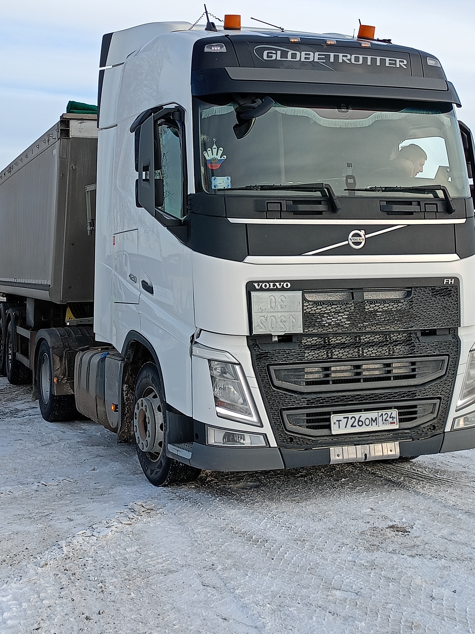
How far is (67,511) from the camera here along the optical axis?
6.19 meters

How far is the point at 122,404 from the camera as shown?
7.67 m

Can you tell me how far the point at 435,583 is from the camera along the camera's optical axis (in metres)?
4.77

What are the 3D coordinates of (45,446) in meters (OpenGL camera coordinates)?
(-1.84, -1.22, -8.75)

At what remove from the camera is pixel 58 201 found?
976 centimetres

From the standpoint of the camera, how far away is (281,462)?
6023mm

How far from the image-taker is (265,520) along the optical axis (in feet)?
19.7

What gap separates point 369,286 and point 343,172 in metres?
0.80

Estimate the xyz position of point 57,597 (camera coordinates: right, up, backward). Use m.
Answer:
(-0.89, -1.37, -4.56)

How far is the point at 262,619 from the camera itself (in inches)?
170

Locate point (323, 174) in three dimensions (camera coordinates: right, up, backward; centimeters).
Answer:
(58, 97, -617)

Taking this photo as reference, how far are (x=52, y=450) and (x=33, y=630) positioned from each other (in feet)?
14.5

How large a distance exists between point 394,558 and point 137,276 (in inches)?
121

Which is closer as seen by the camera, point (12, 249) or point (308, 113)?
point (308, 113)

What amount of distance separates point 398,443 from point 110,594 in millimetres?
2497

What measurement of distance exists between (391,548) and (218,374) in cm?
149

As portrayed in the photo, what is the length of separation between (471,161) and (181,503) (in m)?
3.25

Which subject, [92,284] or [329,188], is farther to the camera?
[92,284]

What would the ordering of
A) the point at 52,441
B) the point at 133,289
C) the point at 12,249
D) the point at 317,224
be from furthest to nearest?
the point at 12,249
the point at 52,441
the point at 133,289
the point at 317,224

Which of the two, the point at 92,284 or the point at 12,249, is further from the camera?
the point at 12,249

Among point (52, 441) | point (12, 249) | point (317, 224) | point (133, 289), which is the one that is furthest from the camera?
point (12, 249)

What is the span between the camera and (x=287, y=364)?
602 centimetres

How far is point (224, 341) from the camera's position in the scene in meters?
5.94
